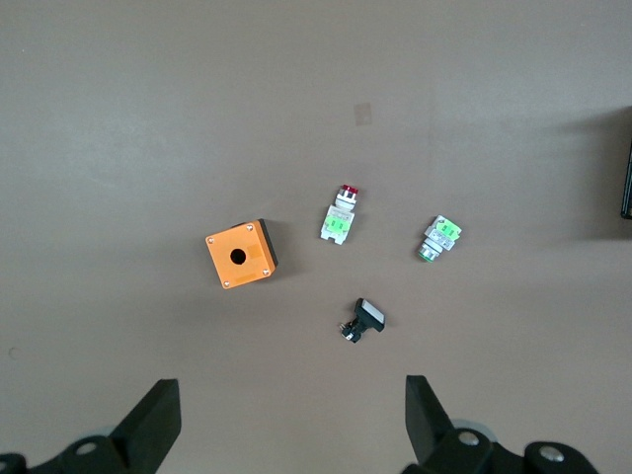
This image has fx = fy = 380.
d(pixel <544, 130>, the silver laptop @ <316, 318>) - Not in view
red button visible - Yes
